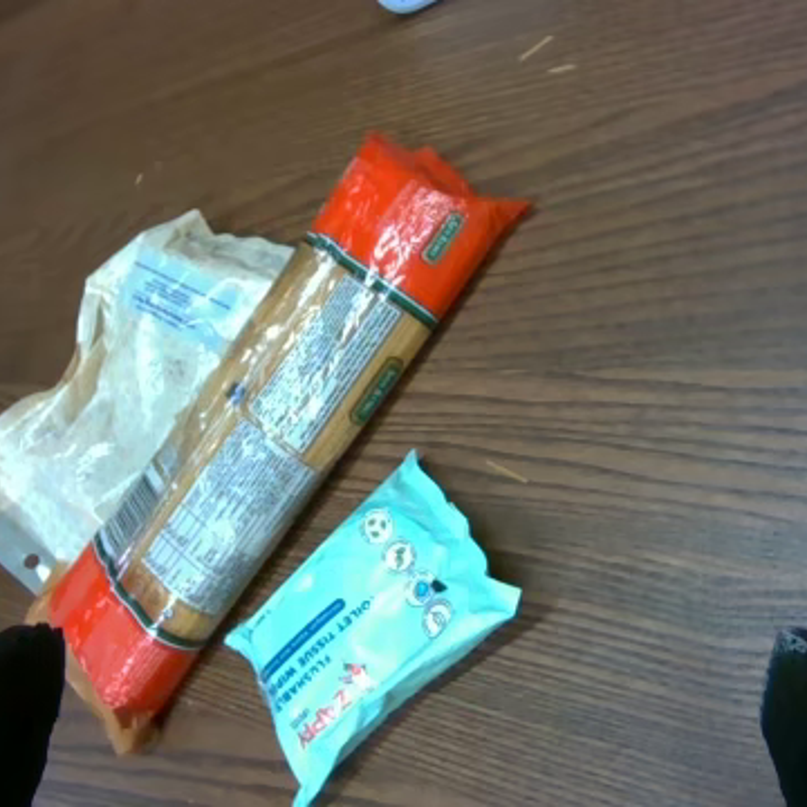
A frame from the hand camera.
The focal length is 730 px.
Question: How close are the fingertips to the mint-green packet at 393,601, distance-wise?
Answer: about 18.3 centimetres

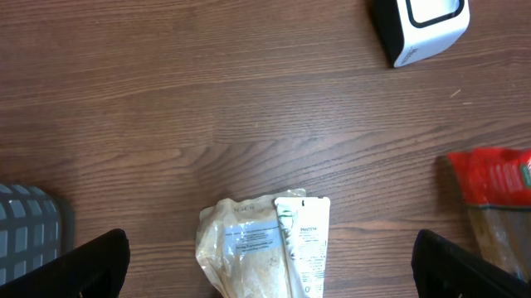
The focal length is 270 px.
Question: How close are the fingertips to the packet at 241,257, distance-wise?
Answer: about 25.0 centimetres

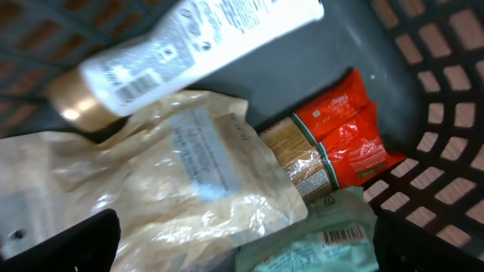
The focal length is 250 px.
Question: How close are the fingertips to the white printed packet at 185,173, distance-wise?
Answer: about 10.0 centimetres

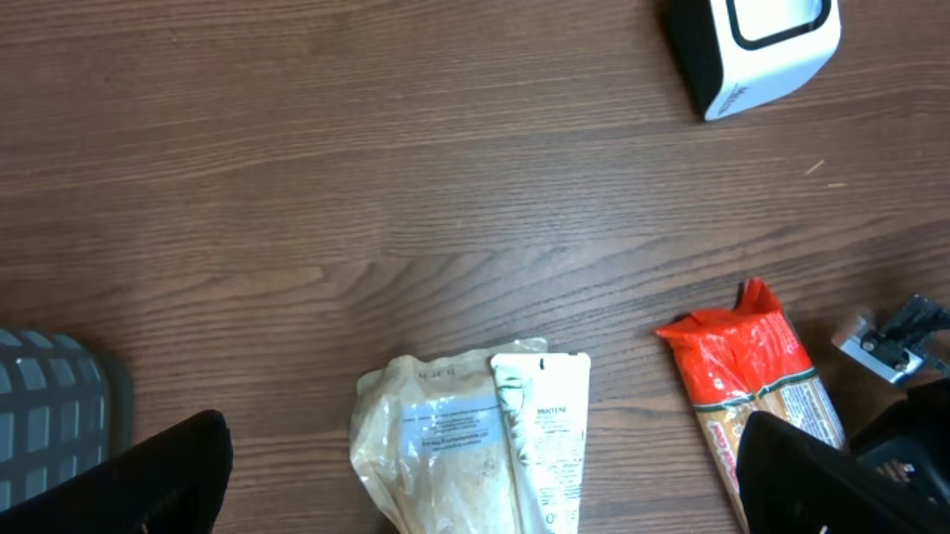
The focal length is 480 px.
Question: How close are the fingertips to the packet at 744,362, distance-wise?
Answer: about 30.2 centimetres

